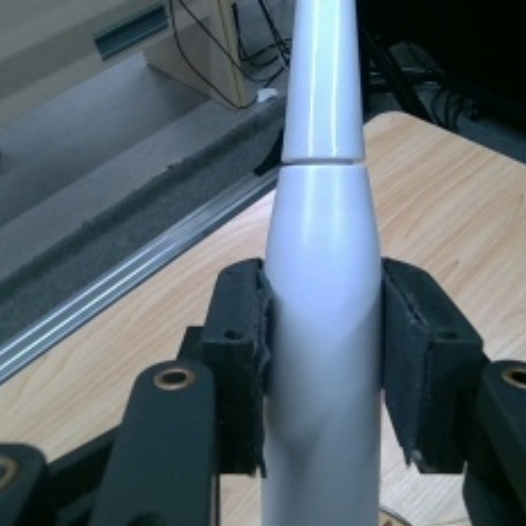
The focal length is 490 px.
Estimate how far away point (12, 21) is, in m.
1.070
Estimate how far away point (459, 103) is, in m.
1.487
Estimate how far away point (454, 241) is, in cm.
40.9
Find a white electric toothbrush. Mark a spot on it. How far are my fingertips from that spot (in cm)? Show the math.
Where the fingertips would meet: at (312, 304), depth ≈ 11.4 cm
White electric toothbrush: at (320, 486), depth ≈ 9.2 cm
Ahead = object depth − fingertip depth = 9.2 − 11.4 = -2.2 cm
Right of the fingertips ≈ 0.0 cm
Down from the fingertips ≈ 3.3 cm
Total distance = √(ahead² + right² + down²) = √((-2.2)² + 0.0² + 3.3²) = 4.0 cm
